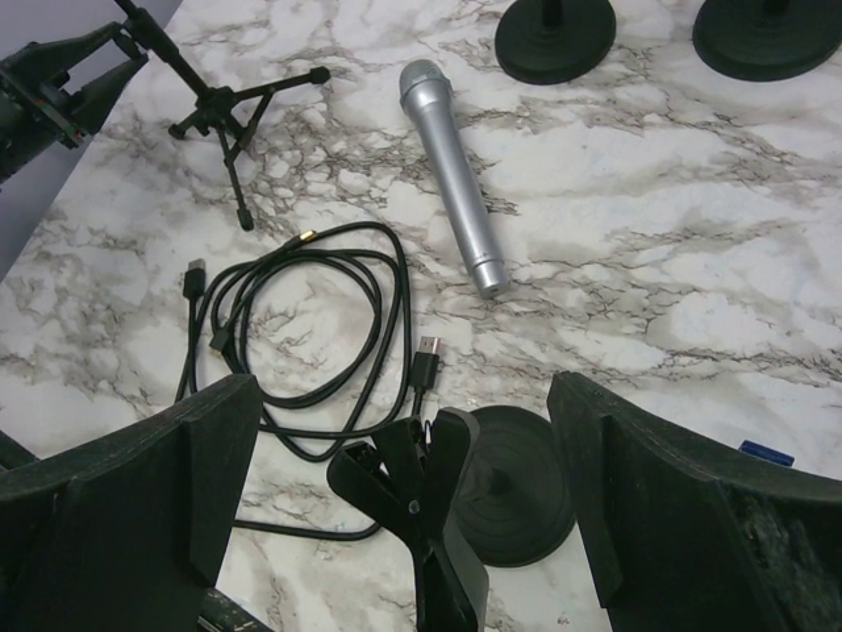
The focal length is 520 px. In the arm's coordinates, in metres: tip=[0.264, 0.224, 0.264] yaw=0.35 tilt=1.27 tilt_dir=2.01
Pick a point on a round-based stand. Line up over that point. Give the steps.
Round-based stand: at (513, 510)
Going straight down, the gripper lands at: (512, 470)
Offset right in the picture ≈ -0.001 m
Offset up in the picture ≈ -0.025 m
Picture right, in the arm's axes = (cos(yaw), sin(yaw)) = (cos(0.35), sin(0.35)) = (0.939, 0.343)
Picture up, in the arm's axes = (-sin(yaw), cos(yaw)) = (-0.343, 0.939)
Move = offset right × picture right + offset up × picture up = -0.001 × (0.939, 0.343) + (-0.025) × (-0.343, 0.939) = (0.008, -0.024) m
Target = tip + move = (0.264, 0.224) + (0.008, -0.024) = (0.272, 0.200) m
Length of the move = √(0.008² + (-0.024)²) = 0.025 m
Lined up before the move (within 0.02 m)? 0.025 ≥ 0.02, so no
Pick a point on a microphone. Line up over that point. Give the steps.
Microphone: at (425, 86)
Going straight down, the gripper lands at: (512, 470)
Offset right in the picture ≈ -0.047 m
Offset up in the picture ≈ 0.324 m
Picture right, in the arm's axes = (cos(yaw), sin(yaw)) = (cos(0.35), sin(0.35)) = (0.939, 0.343)
Picture up, in the arm's axes = (-sin(yaw), cos(yaw)) = (-0.343, 0.939)
Move = offset right × picture right + offset up × picture up = -0.047 × (0.939, 0.343) + 0.324 × (-0.343, 0.939) = (-0.155, 0.288) m
Target = tip + move = (0.264, 0.224) + (-0.155, 0.288) = (0.109, 0.512) m
Length of the move = √((-0.155)² + 0.288²) = 0.327 m
Lined up before the move (within 0.02 m)? 0.327 ≥ 0.02, so no
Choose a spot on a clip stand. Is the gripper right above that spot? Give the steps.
Clip stand: at (547, 40)
Going straight down, the gripper lands at: (512, 470)
Offset right in the picture ≈ 0.062 m
Offset up in the picture ≈ 0.373 m
Picture right, in the arm's axes = (cos(yaw), sin(yaw)) = (cos(0.35), sin(0.35)) = (0.939, 0.343)
Picture up, in the arm's axes = (-sin(yaw), cos(yaw)) = (-0.343, 0.939)
Move = offset right × picture right + offset up × picture up = 0.062 × (0.939, 0.343) + 0.373 × (-0.343, 0.939) = (-0.070, 0.372) m
Target = tip + move = (0.264, 0.224) + (-0.070, 0.372) = (0.194, 0.596) m
Length of the move = √((-0.070)² + 0.372²) = 0.379 m
Lined up (within 0.02 m)? 0.379 ≥ 0.02, so no
